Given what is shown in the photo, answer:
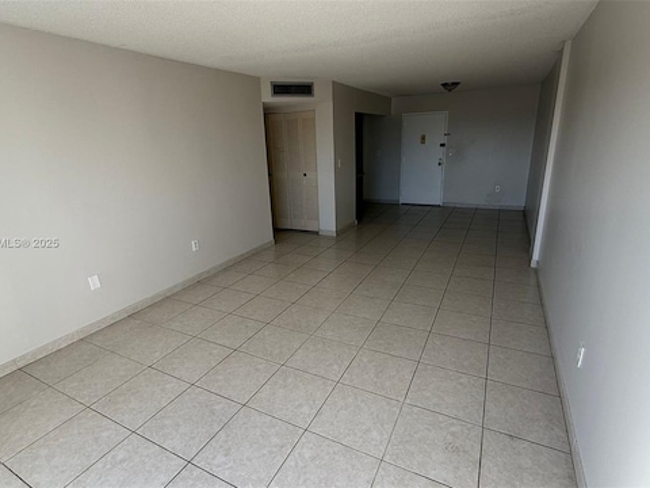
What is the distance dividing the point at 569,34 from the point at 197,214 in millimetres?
3853

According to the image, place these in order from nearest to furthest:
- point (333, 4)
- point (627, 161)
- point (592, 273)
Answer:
point (627, 161), point (592, 273), point (333, 4)

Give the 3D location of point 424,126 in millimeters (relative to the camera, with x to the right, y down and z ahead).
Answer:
(2043, -2412, 7281)

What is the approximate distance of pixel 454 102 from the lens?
6900 mm

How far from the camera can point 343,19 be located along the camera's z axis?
239 centimetres

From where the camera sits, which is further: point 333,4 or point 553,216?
point 553,216

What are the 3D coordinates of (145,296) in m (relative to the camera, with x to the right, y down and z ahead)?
(-1.75, 0.51, 3.38)

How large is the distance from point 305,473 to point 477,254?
3723 mm

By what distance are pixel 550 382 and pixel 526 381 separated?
138 mm

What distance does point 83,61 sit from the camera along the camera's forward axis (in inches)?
104

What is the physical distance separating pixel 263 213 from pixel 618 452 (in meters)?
4.32

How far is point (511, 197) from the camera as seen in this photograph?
6.97m

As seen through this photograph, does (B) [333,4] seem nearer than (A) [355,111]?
Yes

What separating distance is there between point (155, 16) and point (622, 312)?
2.91 metres

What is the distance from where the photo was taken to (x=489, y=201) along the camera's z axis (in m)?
7.16

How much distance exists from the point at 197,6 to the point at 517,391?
118 inches

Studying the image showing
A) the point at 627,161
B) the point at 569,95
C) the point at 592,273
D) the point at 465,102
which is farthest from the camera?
the point at 465,102

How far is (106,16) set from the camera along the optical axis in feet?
7.14

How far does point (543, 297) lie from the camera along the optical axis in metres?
3.23

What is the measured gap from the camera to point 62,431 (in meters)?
1.91

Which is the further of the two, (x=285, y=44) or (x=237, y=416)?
(x=285, y=44)

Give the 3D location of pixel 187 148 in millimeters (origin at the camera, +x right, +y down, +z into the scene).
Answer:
(-1432, -992, 3624)

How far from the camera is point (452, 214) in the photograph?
267 inches
